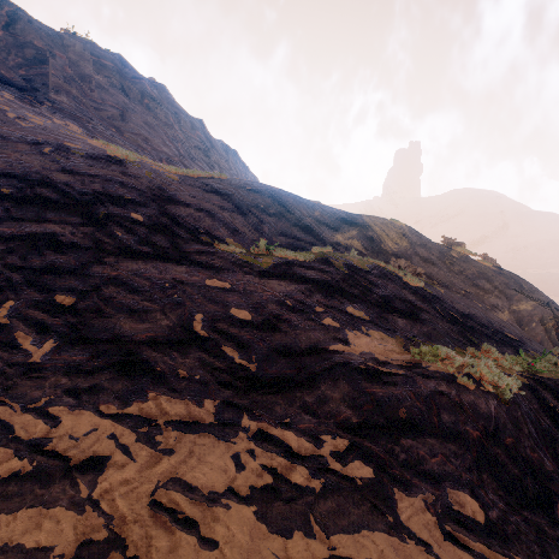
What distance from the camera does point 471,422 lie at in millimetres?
5099

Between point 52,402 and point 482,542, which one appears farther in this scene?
point 52,402

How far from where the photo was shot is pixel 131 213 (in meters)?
10.5

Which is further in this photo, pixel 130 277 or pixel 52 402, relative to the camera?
pixel 130 277

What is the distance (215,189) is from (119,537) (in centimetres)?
1185

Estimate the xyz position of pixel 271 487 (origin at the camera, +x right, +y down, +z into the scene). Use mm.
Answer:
(-78, 2181, 3861)

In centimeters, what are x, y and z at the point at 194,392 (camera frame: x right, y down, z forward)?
(-113, 156, 524)

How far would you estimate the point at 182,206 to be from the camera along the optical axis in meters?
11.8

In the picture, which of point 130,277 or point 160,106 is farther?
point 160,106

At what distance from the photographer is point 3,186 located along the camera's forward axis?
10.3 metres

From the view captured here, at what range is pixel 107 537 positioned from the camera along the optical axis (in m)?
3.15

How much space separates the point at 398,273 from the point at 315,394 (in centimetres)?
698

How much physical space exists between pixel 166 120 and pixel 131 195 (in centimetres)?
2382

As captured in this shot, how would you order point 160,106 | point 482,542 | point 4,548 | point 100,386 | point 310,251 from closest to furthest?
1. point 4,548
2. point 482,542
3. point 100,386
4. point 310,251
5. point 160,106

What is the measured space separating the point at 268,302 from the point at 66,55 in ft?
95.9

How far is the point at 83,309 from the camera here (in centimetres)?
687

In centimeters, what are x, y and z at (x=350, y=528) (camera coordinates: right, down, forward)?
(70, 245, 353)

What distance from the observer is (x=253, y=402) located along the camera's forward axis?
521 centimetres

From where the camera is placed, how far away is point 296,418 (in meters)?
5.02

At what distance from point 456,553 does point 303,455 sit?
6.15 ft

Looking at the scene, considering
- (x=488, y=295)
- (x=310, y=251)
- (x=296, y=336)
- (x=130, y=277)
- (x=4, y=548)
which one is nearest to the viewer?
(x=4, y=548)

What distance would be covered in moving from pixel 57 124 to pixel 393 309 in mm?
16650

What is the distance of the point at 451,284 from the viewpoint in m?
14.7
